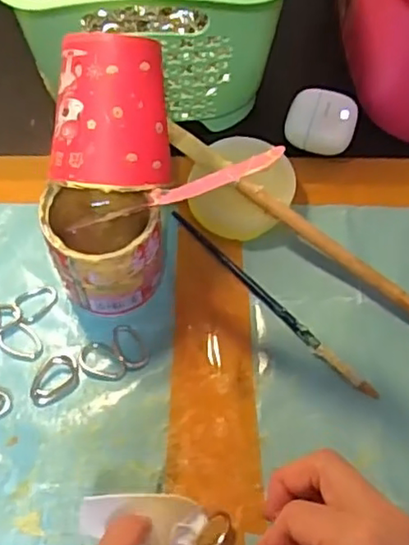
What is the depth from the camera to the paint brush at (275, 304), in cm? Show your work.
Edges: (172, 215), (377, 398)
True size across the view ≈ 16.7 cm
Size in the image = √((377 - 172)² + (398 - 215)²) = 275 px
Focal length ≈ 620 px
Depth = focal length · true size / size in the image = 620 · 16.7 / 275 = 37.7 cm
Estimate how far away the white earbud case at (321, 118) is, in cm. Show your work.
Edges: (285, 122), (357, 122)
True size across the view ≈ 5.0 cm
Size in the image = 357 - 285 = 72 px
Depth = focal length · true size / size in the image = 620 · 5.0 / 72 = 43.1 cm
